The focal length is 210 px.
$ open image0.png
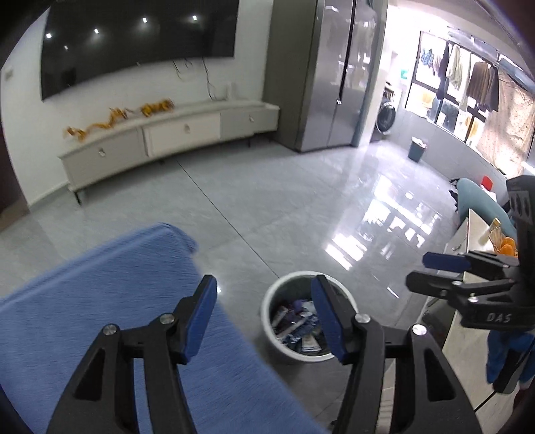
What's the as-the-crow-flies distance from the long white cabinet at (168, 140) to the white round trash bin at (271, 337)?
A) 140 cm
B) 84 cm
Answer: A)
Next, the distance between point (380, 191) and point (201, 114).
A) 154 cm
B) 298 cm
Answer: A)
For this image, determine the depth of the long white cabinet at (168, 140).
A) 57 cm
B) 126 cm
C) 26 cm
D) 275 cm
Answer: B)
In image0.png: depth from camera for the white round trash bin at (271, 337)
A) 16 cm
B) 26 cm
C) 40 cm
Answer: C)
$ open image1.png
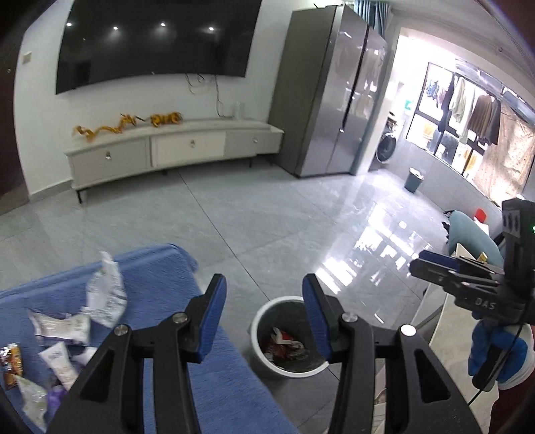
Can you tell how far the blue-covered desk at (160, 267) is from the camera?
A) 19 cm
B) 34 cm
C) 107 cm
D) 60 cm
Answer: B)
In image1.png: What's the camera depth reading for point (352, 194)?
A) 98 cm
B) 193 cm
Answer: B)
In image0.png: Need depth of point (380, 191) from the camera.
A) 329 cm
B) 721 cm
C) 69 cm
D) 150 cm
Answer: D)
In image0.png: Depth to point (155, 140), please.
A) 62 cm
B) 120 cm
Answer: B)
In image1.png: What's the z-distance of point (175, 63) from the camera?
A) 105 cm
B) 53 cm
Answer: A)
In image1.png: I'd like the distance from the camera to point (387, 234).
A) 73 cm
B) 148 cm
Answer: B)
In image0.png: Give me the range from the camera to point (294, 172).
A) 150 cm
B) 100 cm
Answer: A)
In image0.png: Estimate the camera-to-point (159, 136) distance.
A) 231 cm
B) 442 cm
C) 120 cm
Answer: C)
